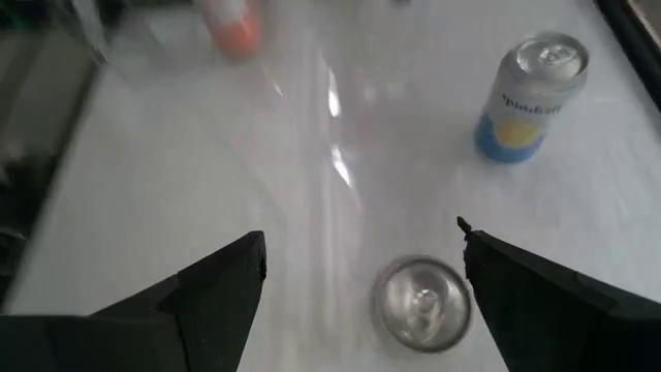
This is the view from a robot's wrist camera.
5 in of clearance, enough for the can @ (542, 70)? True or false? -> True.
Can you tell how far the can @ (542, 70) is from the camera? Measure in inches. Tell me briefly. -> The estimated depth of the can @ (542, 70) from the camera is 10.6 in.
